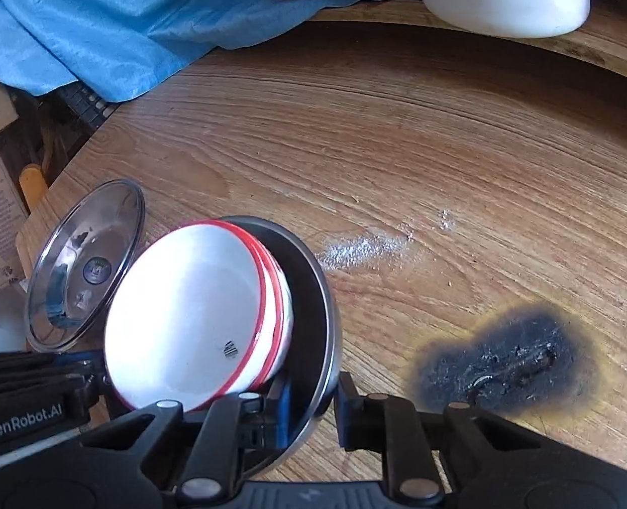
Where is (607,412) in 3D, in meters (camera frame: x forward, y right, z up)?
(0.115, 0.131, -0.066)

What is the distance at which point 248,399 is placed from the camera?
0.097 m

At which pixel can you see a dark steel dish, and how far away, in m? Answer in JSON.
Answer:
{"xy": [318, 303], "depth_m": 0.128}

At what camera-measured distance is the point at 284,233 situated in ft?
0.479

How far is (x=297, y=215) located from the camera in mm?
236

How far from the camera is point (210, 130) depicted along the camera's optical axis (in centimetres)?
33.4

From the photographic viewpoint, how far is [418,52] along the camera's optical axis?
0.946ft

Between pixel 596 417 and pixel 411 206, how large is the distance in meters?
0.150

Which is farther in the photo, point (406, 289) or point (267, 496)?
point (406, 289)

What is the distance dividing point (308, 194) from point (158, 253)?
0.381 ft

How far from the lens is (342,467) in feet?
0.488

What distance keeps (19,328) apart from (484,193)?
6.244 ft

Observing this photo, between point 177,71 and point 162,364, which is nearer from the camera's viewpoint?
point 162,364

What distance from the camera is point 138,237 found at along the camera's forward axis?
24.1 centimetres

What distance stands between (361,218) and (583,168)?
14.4cm

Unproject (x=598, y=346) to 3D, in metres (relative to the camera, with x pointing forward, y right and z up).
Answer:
(0.131, 0.132, -0.039)

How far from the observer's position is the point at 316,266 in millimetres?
135

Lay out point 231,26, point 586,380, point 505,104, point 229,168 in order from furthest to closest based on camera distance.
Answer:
point 231,26
point 229,168
point 505,104
point 586,380
